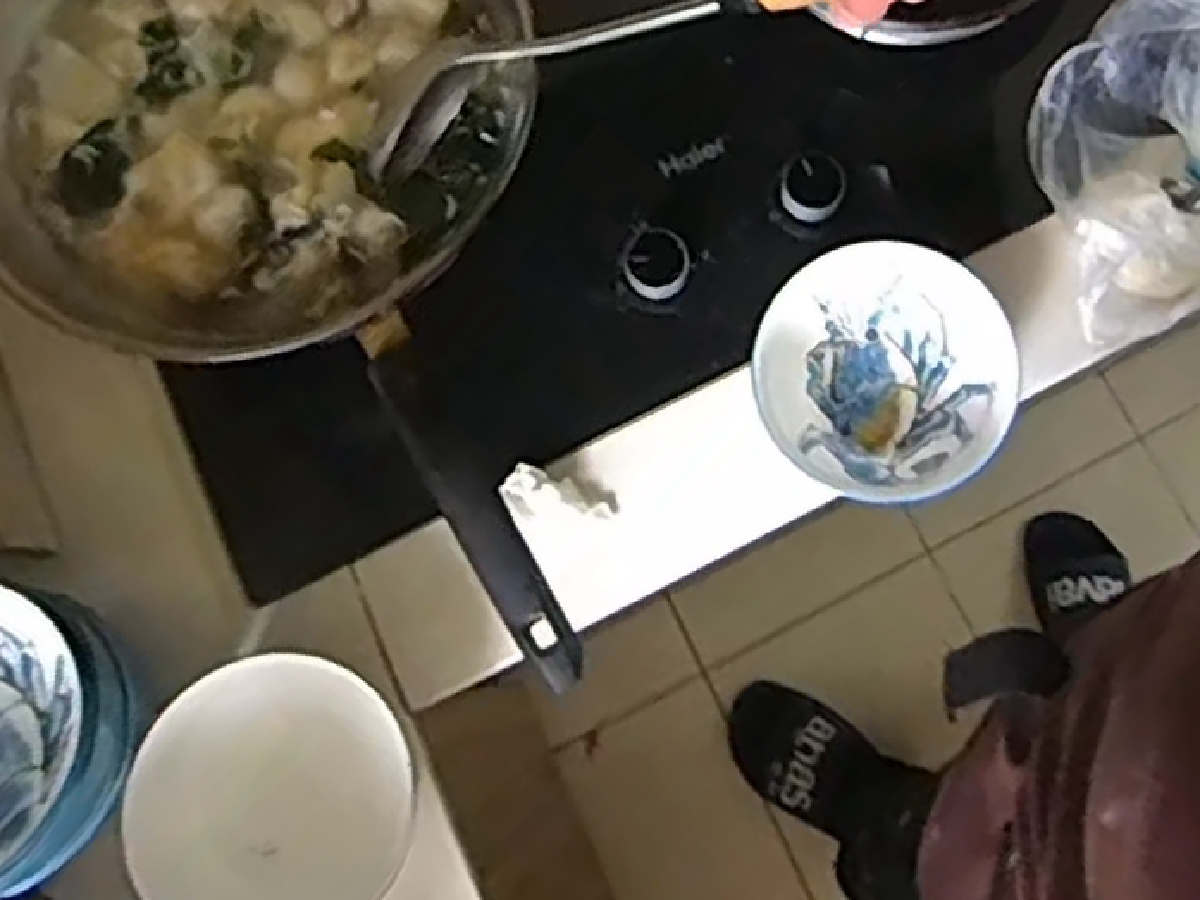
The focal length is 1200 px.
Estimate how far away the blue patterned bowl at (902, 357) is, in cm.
70.8
